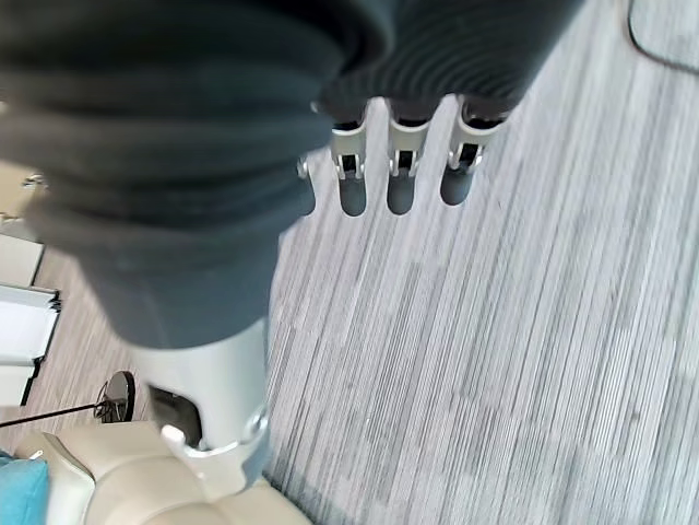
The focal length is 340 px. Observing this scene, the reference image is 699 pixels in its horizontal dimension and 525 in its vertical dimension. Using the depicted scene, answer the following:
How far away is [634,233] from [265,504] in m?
0.87

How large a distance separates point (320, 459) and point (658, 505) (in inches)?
24.95

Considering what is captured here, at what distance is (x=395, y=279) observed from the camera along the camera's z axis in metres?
0.84

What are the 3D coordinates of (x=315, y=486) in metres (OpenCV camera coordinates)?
(-0.051, 0.505, 0.844)

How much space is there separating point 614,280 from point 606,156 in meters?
0.22

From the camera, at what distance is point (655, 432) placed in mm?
478

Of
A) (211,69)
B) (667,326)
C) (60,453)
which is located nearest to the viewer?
(211,69)

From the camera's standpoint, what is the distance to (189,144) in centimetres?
4.2

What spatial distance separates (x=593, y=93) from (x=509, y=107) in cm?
73.5

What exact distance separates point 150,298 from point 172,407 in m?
0.03

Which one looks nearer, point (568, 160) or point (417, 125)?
point (417, 125)

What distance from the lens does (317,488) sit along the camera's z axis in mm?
841

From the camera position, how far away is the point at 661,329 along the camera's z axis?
0.50 metres

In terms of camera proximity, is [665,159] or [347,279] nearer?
[665,159]

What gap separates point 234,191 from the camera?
0.156 feet

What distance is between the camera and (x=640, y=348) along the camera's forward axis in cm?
51.3

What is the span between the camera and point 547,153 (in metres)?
0.67

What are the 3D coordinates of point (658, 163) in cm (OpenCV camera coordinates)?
(51.6, -18.7, 55.0)

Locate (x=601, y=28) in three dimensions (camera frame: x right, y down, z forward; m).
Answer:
(0.509, -0.482, 0.654)

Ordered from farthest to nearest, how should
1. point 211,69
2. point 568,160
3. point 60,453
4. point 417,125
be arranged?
point 60,453
point 568,160
point 417,125
point 211,69

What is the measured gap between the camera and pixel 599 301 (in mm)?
560

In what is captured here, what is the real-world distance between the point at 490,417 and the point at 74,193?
2.328ft

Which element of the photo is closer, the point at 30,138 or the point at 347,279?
the point at 30,138
